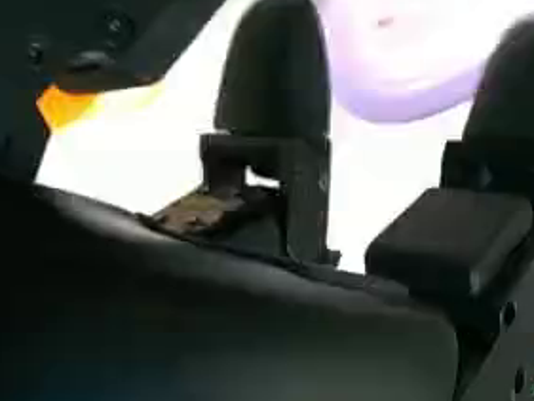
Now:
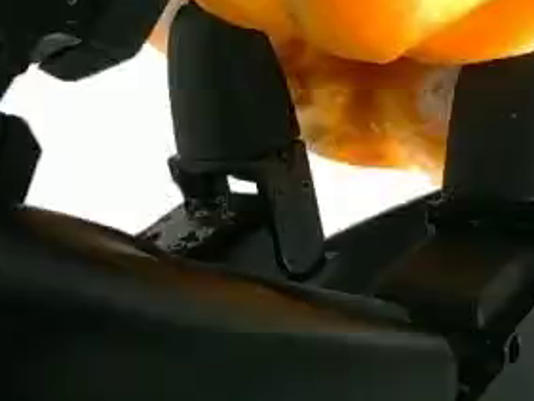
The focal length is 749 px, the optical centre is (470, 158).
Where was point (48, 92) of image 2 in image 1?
hidden
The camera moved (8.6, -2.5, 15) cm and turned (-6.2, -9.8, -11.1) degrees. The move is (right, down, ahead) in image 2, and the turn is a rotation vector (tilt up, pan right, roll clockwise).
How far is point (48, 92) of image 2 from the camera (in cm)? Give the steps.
Match in image 1: hidden, so can't triangulate
Estimated depth ~ 25.3 cm
